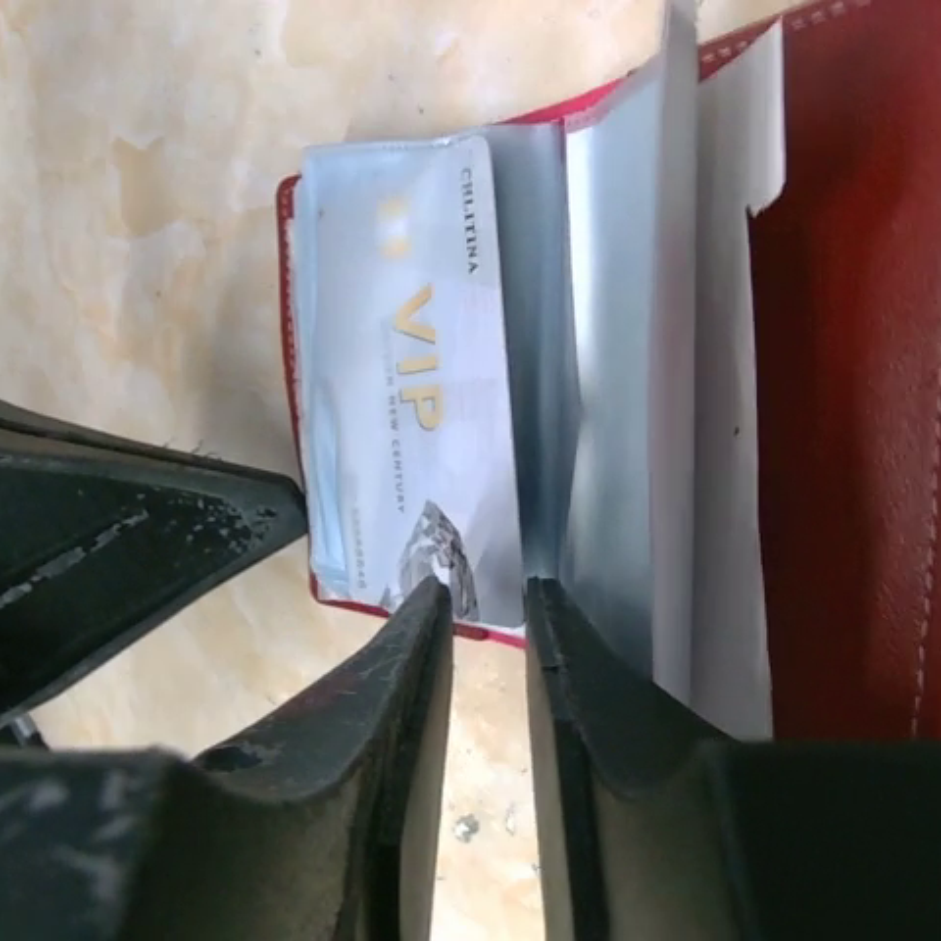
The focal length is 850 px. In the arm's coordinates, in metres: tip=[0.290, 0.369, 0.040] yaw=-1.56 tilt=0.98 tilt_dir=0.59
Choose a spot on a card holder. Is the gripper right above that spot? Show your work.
Card holder: pixel (932, 400)
Spot straight below the gripper: (500, 590)
Gap right in the image ≈ 0.068 m
Gap up in the image ≈ 0.034 m
Image right, in the arm's axes = (cos(yaw), sin(yaw)) = (cos(-1.56), sin(-1.56)) = (0.011, -1.000)
Image up, in the arm's axes = (-sin(yaw), cos(yaw)) = (1.000, 0.011)
Move = gap right × image right + gap up × image up = 0.068 × (0.011, -1.000) + 0.034 × (1.000, 0.011) = (0.035, -0.068) m
New position = tip + move = (0.290, 0.369) + (0.035, -0.068) = (0.325, 0.301) m
Length of the move = √(0.035² + (-0.068)²) = 0.076 m
Lined up (within 0.02 m)? 0.076 ≥ 0.02, so no
